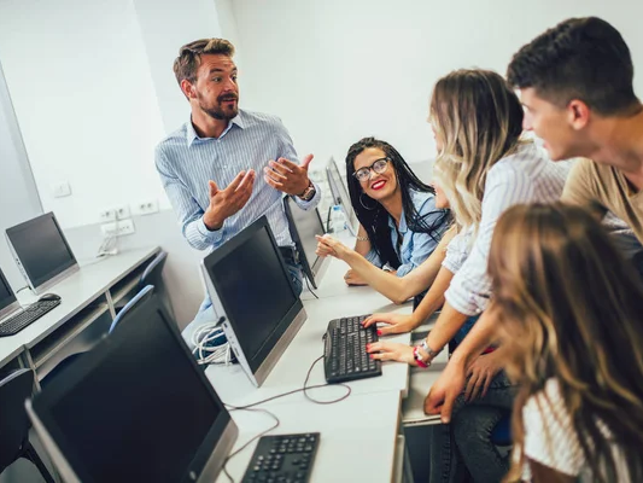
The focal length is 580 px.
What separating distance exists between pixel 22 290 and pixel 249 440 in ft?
9.39

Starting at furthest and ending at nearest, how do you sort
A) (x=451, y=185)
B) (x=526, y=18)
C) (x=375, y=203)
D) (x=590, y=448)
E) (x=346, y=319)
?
(x=526, y=18)
(x=375, y=203)
(x=346, y=319)
(x=451, y=185)
(x=590, y=448)

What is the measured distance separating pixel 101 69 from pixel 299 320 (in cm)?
272

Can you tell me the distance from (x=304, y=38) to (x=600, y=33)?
107 inches

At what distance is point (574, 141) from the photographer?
125 centimetres

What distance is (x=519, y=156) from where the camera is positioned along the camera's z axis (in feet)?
4.72

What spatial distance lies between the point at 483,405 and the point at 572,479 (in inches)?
25.5

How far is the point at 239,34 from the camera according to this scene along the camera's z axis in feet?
12.2

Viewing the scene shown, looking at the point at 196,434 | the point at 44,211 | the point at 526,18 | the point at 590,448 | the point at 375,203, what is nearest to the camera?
the point at 590,448

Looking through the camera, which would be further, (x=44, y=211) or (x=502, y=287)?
(x=44, y=211)

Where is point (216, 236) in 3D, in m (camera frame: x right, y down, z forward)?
(-0.41, -0.02, 2.29)

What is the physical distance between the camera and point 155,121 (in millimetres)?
3828

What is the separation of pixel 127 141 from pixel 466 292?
3.07 metres

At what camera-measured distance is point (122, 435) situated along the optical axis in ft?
3.20

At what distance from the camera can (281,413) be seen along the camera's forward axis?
4.60 feet

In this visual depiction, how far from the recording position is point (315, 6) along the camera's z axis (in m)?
3.62

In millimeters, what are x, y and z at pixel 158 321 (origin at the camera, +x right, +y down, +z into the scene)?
(-333, 164, 1187)

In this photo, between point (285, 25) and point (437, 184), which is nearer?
point (437, 184)

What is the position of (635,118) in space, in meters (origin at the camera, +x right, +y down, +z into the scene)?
(0.67, -0.26, 1.22)

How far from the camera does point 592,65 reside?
47.0 inches

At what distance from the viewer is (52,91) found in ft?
12.8

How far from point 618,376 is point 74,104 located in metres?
3.83
